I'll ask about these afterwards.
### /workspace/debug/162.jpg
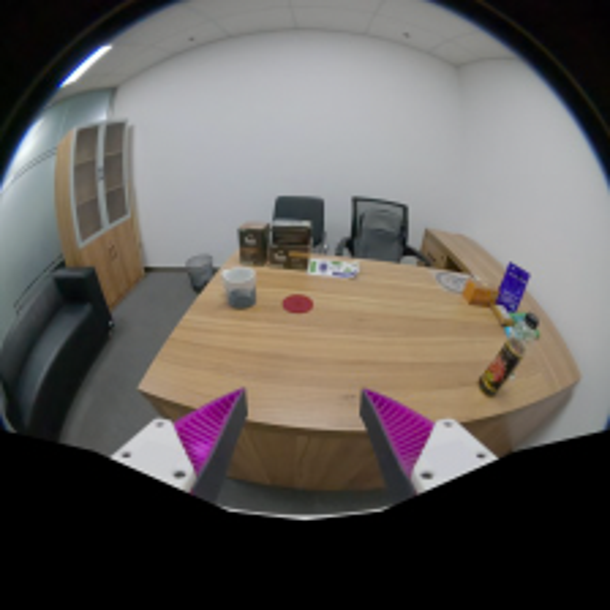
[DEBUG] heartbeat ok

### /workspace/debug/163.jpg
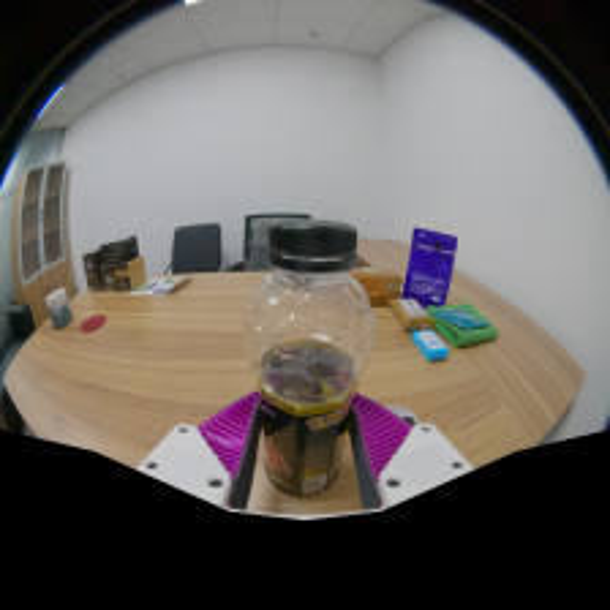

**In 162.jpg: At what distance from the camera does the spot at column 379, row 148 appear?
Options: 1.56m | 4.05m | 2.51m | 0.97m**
1.56m

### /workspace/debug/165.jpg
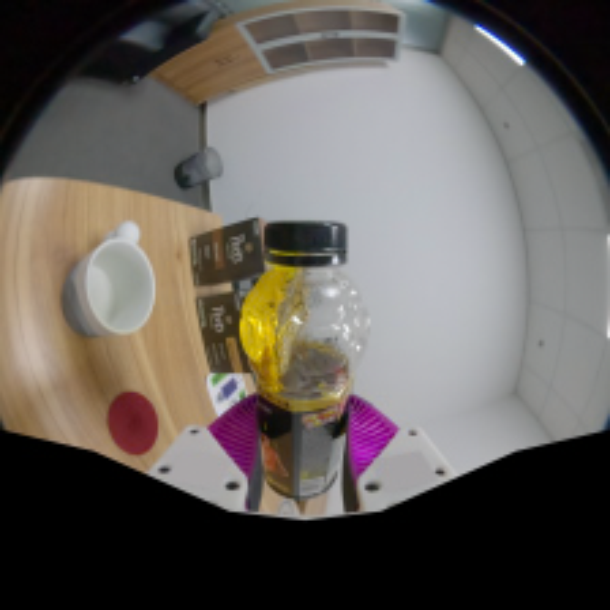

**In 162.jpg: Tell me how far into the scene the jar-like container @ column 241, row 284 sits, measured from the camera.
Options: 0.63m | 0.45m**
0.63m

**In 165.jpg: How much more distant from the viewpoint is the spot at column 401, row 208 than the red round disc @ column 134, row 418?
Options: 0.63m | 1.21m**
1.21m

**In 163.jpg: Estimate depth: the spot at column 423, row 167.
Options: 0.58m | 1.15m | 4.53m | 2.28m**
1.15m

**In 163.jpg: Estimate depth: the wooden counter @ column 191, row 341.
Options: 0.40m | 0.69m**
0.40m

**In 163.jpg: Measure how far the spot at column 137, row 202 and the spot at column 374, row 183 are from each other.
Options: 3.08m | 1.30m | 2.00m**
2.00m

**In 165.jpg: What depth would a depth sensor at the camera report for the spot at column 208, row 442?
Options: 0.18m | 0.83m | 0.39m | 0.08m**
0.08m

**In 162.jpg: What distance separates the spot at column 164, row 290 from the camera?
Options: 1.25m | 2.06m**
2.06m

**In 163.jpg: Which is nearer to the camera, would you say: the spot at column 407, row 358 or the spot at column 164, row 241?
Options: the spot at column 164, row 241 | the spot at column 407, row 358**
the spot at column 407, row 358

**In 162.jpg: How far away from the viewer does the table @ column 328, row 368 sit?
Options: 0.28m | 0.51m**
0.51m

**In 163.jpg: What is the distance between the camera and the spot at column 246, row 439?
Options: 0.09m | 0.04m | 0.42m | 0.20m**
0.09m

